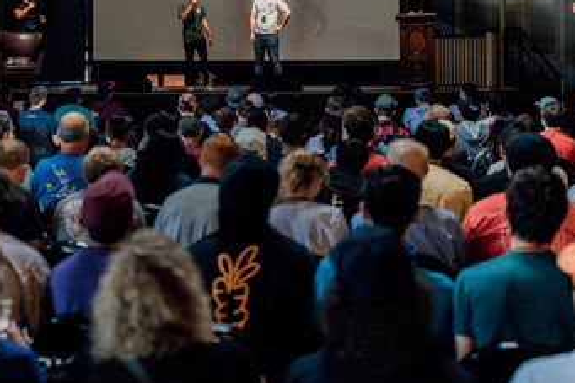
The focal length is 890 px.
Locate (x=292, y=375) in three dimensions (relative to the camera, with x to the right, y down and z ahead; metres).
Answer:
(0.01, 0.38, 1.88)

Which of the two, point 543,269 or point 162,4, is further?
point 162,4

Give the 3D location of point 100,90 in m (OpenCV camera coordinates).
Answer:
(-1.73, -0.93, 8.07)

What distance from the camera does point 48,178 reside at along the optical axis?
4.41 meters

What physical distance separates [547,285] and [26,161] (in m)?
2.36

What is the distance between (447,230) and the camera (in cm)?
341

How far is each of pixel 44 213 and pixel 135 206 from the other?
1.02 meters

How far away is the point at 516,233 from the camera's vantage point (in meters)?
2.64

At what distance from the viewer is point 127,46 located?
14.7 metres

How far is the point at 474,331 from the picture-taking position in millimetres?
2533

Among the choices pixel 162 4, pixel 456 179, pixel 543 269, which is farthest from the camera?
pixel 162 4

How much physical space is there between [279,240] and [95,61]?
496 inches

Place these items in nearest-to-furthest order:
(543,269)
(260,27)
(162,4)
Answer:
(543,269), (260,27), (162,4)

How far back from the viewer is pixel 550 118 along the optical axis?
5730 mm

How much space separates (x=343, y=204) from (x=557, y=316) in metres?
1.80

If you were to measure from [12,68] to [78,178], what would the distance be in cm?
937

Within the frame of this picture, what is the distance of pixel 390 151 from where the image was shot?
150 inches

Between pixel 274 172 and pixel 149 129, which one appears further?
pixel 149 129

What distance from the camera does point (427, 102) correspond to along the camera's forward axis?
858 centimetres

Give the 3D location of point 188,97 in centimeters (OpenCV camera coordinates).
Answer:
(-88, -84, 784)

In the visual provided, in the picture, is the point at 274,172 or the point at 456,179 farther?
the point at 456,179

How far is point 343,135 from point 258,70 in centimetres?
673

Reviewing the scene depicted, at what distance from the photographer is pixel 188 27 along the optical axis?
41.2 feet
